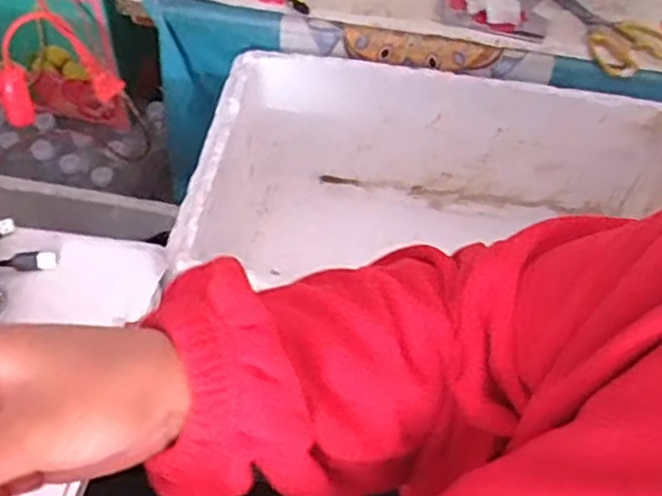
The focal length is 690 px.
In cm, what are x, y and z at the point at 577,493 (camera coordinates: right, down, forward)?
(9.0, 8.9, 25.0)

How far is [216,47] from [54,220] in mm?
379

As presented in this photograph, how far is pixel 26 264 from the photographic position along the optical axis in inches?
23.21

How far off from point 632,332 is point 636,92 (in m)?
0.60

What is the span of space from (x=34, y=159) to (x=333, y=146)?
50.1cm

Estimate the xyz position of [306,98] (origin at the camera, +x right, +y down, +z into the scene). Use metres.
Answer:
(-0.030, -0.184, 0.846)

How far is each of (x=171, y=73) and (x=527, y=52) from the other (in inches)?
17.45

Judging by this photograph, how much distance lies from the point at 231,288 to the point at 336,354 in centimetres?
6.5

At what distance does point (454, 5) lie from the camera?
0.83 m

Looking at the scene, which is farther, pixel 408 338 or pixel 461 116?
pixel 461 116

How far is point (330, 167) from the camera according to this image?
0.92 meters

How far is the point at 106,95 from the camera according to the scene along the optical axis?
2.038 ft

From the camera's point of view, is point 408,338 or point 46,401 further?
point 408,338

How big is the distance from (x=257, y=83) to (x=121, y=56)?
0.39 meters

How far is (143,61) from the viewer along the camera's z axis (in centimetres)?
112.2

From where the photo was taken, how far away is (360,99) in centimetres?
84.0

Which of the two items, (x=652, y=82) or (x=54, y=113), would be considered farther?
(x=54, y=113)

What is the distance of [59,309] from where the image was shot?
1.890 ft

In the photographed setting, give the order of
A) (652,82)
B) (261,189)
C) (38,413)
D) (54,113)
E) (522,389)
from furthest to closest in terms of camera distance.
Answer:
(54,113) > (261,189) > (652,82) > (522,389) > (38,413)

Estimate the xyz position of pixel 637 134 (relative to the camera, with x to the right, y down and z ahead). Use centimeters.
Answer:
(36.3, -13.5, 80.8)

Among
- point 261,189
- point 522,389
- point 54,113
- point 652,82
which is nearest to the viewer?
point 522,389

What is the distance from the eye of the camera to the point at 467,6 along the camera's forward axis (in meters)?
0.82

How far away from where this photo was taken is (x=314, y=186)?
940 mm
